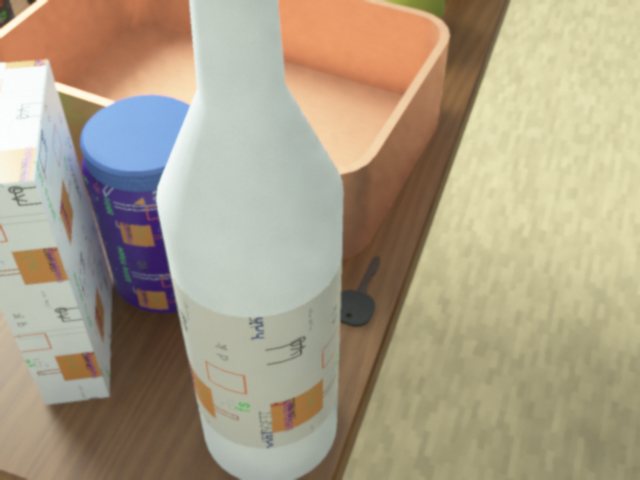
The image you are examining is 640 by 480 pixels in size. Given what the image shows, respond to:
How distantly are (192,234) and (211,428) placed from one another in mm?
153

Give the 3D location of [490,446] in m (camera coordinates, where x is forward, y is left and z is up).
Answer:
(1.259, -0.257, -0.312)

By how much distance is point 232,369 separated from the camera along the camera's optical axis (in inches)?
14.70

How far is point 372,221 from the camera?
560mm

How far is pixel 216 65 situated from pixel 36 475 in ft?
0.935

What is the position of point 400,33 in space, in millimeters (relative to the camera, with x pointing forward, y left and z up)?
(636, -61, 157)

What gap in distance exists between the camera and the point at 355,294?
21.19 inches

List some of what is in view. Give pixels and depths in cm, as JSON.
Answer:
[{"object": "key", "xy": [359, 300], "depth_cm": 53.5}]

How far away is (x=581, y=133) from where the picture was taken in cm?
174.5

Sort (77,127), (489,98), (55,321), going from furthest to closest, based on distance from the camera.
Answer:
(489,98) → (77,127) → (55,321)

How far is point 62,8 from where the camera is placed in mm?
649

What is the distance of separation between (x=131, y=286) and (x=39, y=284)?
10.5 centimetres

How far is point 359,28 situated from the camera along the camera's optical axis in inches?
25.58

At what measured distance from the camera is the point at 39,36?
636 millimetres

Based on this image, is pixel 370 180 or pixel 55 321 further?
pixel 370 180

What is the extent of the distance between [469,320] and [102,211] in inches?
40.65

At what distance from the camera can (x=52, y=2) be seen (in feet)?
2.089

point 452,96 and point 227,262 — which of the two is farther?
point 452,96
